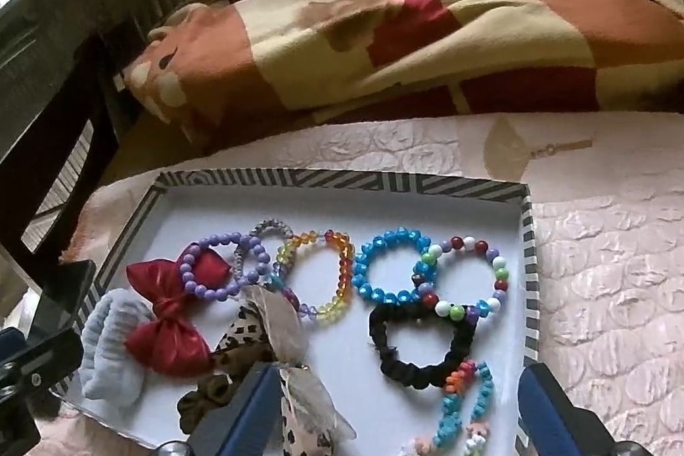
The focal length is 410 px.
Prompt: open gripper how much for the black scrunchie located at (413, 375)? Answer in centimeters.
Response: 5.9

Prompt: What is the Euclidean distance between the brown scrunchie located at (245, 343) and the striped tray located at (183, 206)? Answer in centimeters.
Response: 17.9

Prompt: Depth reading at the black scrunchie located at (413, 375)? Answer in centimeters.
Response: 22.3

